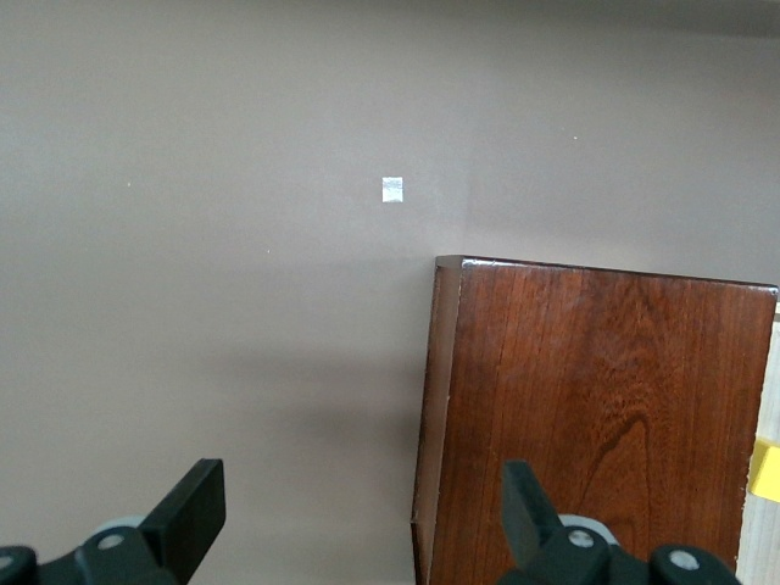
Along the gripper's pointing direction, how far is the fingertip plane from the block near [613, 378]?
0.211 meters
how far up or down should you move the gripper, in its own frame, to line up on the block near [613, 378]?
0.021 meters down
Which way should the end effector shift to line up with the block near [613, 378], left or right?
Right
